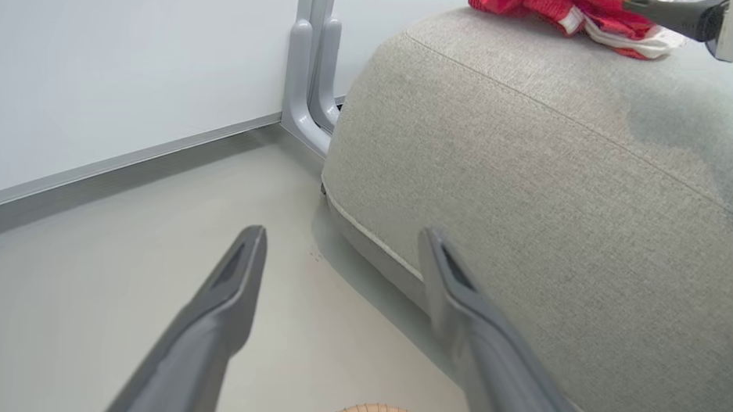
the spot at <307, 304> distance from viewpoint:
18.3 in
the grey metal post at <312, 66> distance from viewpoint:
25.0 in
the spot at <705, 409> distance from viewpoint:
10.9 in
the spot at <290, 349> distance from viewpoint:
16.4 in
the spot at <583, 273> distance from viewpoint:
12.1 in
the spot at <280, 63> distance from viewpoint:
23.4 in
